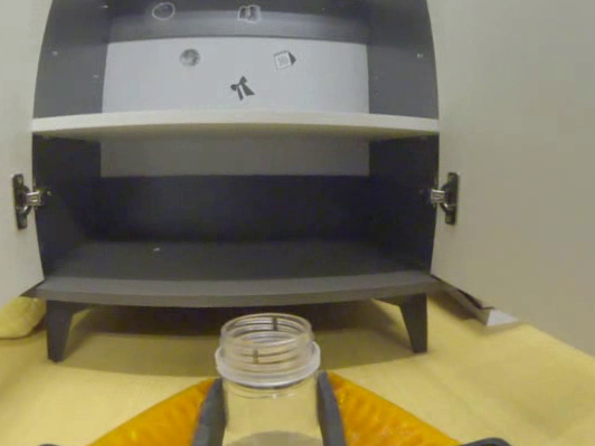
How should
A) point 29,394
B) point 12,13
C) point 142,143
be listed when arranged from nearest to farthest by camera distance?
point 12,13 < point 29,394 < point 142,143

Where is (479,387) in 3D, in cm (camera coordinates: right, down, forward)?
(23.7, 24.2, 37.4)

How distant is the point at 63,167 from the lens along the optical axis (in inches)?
16.11

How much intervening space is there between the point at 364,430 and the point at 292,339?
4.9 centimetres

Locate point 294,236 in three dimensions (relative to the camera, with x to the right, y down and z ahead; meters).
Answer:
(-0.005, 0.028, 0.645)

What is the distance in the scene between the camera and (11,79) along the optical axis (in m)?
0.25

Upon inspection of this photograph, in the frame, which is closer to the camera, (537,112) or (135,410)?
(537,112)

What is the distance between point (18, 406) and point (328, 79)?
768 millimetres

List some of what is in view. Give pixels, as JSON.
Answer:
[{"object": "cabinet", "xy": [237, 130]}]

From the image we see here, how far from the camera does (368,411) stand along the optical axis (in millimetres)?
118

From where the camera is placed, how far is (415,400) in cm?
36.2

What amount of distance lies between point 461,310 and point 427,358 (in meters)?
0.19

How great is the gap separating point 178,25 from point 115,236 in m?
0.47

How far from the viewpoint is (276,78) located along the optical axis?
0.61 metres

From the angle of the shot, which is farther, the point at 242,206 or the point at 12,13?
the point at 242,206

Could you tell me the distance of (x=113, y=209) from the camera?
575 mm

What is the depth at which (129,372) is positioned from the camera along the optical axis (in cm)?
38.8

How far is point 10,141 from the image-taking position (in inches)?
10.72
